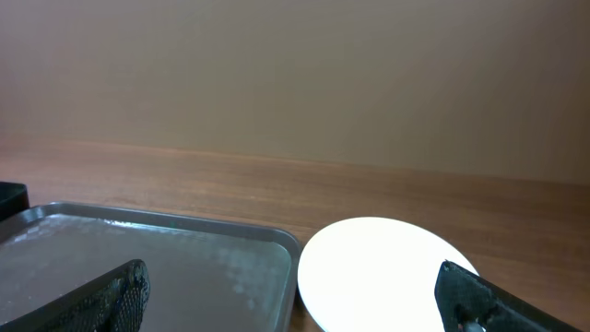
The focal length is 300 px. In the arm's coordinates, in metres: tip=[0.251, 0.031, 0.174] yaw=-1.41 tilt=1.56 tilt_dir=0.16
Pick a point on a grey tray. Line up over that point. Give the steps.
Grey tray: at (222, 264)
Where the gripper would land: below the image
Gap right in the image: about -0.079 m
Gap up in the image: about 0.200 m
Image right, in the arm's axes = (cos(yaw), sin(yaw)) = (cos(-1.41), sin(-1.41)) = (0.160, -0.987)
Image up, in the arm's axes = (-sin(yaw), cos(yaw)) = (0.987, 0.160)
Move = gap right * image right + gap up * image up = -0.079 * (0.160, -0.987) + 0.200 * (0.987, 0.160) = (0.185, 0.110) m
Target = tip + move = (0.251, 0.031) + (0.185, 0.110) = (0.436, 0.141) m
Length of the move = sqrt(0.185^2 + 0.110^2) = 0.215 m
Lined up before the move (within 0.02 m)? 0.215 >= 0.02, so no
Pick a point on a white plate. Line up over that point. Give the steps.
White plate: at (371, 261)
Where the gripper would land: below the image
Gap right in the image: about 0.100 m
Gap up in the image: about 0.207 m
Image right, in the arm's axes = (cos(yaw), sin(yaw)) = (cos(-1.41), sin(-1.41)) = (0.160, -0.987)
Image up, in the arm's axes = (-sin(yaw), cos(yaw)) = (0.987, 0.160)
Move = gap right * image right + gap up * image up = 0.100 * (0.160, -0.987) + 0.207 * (0.987, 0.160) = (0.220, -0.066) m
Target = tip + move = (0.251, 0.031) + (0.220, -0.066) = (0.471, -0.035) m
Length of the move = sqrt(0.220^2 + (-0.066)^2) = 0.230 m
Lined up before the move (within 0.02 m)? 0.230 >= 0.02, so no
